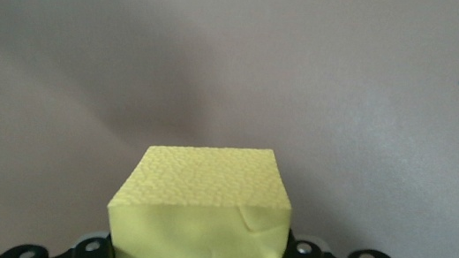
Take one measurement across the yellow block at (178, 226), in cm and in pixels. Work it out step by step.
Actual span ≈ 5.6 cm
Edge pixels: (110, 226), (289, 226)
Apparent span = 289 − 110 = 179 px
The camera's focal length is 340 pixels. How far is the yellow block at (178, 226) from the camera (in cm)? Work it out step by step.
Depth = focal length × actual span ÷ apparent span = 340 × 5.6 ÷ 179 = 10.6 cm
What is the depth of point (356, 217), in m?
0.281
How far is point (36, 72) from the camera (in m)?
0.266
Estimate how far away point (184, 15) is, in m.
0.254
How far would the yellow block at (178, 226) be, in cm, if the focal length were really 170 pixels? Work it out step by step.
Depth = focal length × actual span ÷ apparent span = 170 × 5.6 ÷ 179 = 5.3 cm
